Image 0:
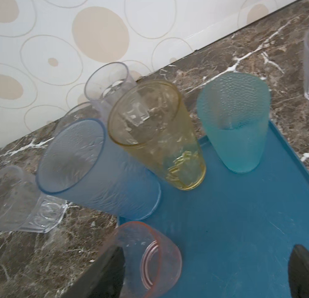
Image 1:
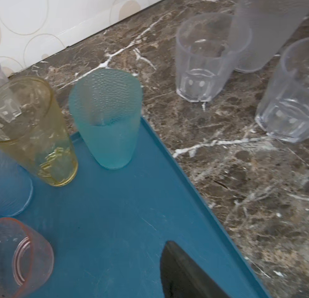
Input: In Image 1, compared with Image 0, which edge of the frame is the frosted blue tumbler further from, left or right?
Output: Right
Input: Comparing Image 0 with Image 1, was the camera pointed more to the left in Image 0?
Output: Yes
